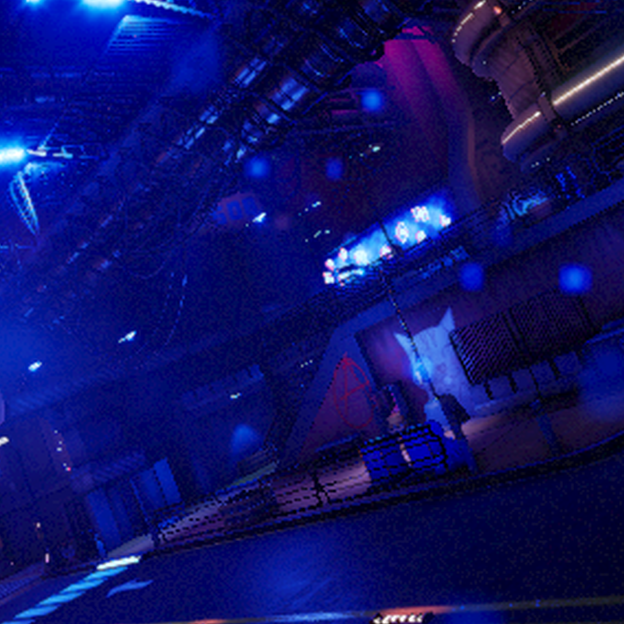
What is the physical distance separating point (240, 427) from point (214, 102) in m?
23.9

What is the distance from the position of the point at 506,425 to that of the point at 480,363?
3649 mm

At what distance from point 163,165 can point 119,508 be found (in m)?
19.2

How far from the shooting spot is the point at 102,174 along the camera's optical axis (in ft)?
77.3

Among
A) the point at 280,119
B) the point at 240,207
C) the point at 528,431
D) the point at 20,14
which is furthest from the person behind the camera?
the point at 240,207

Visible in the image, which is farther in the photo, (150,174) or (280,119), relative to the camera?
(150,174)

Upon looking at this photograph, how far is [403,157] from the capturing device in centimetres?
3956

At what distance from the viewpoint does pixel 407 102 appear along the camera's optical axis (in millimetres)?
38242

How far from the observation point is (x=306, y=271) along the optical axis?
1802 inches

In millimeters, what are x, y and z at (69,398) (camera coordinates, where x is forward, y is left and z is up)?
(36160, 11342, -3788)

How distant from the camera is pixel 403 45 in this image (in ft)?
130

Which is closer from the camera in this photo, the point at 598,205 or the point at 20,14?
the point at 598,205

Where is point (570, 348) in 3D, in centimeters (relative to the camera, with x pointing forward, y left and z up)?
(1944, -734, -94)

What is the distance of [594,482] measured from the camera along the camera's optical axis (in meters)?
11.9

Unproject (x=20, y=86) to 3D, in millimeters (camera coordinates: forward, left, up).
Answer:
(26255, 10532, 8427)

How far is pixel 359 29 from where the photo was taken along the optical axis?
16.6 meters

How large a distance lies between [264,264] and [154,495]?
47.8 feet

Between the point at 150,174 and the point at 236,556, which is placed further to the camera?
the point at 150,174

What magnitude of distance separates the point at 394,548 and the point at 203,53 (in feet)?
41.7

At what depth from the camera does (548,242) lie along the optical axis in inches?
769

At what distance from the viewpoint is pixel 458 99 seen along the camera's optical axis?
3738cm

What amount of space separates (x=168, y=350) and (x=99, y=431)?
5.73 meters

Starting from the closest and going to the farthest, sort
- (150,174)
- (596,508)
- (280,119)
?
(596,508) → (280,119) → (150,174)
